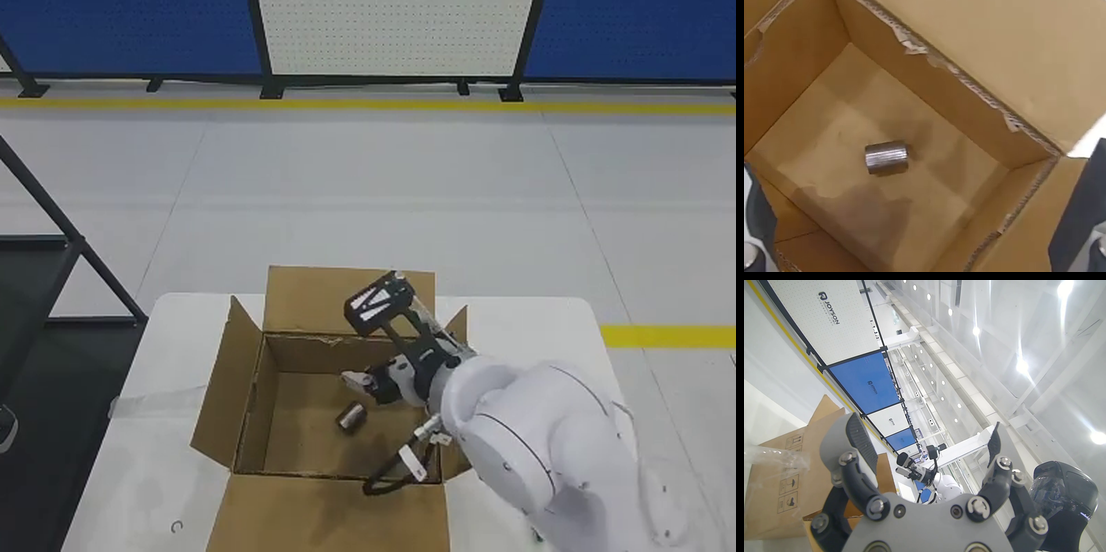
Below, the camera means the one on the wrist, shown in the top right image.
**Question:** Across, is the small metal cylinder at 887,159 bigger than 1 inch?
**Answer:** yes

**Question:** Camera distance of the small metal cylinder at 887,159?
**Answer:** 16 inches

